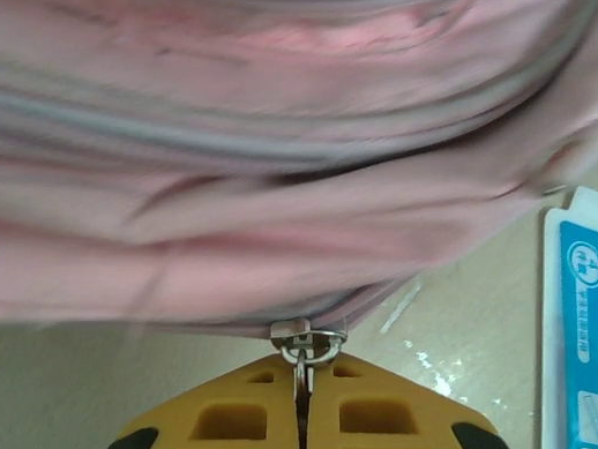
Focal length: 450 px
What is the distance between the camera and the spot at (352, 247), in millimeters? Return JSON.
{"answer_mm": 78}
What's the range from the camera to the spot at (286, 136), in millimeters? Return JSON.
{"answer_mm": 70}
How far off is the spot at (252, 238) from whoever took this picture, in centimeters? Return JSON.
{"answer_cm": 7.5}
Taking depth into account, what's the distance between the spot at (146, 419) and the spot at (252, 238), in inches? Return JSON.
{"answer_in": 1.2}
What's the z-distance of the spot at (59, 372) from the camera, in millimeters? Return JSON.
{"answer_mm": 132}
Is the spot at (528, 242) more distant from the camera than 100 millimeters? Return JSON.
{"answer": true}
